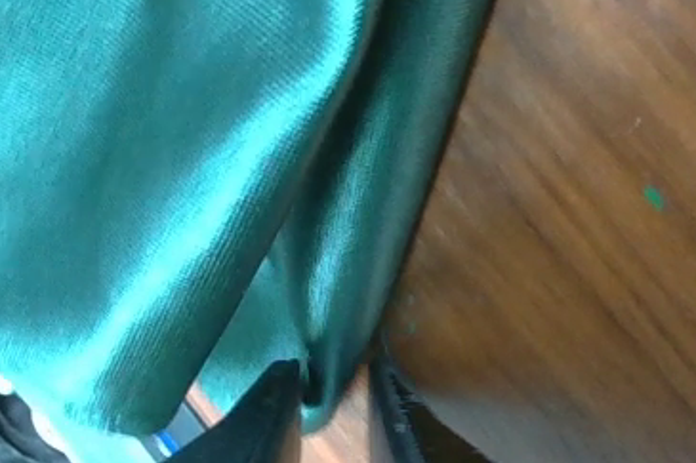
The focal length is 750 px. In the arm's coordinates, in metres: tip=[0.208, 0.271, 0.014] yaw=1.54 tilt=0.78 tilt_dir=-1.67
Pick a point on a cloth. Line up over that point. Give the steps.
Cloth: at (109, 77)
Where the gripper would land: (332, 374)
Error right in the picture ≈ -0.029 m
Error up in the picture ≈ 0.062 m
Picture right, in the arm's axes = (cos(yaw), sin(yaw)) = (cos(1.54), sin(1.54)) = (0.031, 1.000)
Picture up, in the arm's axes = (-sin(yaw), cos(yaw)) = (-1.000, 0.031)
Move = error right * picture right + error up * picture up = -0.029 * (0.031, 1.000) + 0.062 * (-1.000, 0.031) = (-0.063, -0.027) m
Goal = tip + move = (0.208, 0.271) + (-0.063, -0.027) = (0.145, 0.244) m
Distance to move = sqrt((-0.063)^2 + (-0.027)^2) = 0.069 m
Lined up before moving (within 0.02 m)? 0.069 >= 0.02, so no
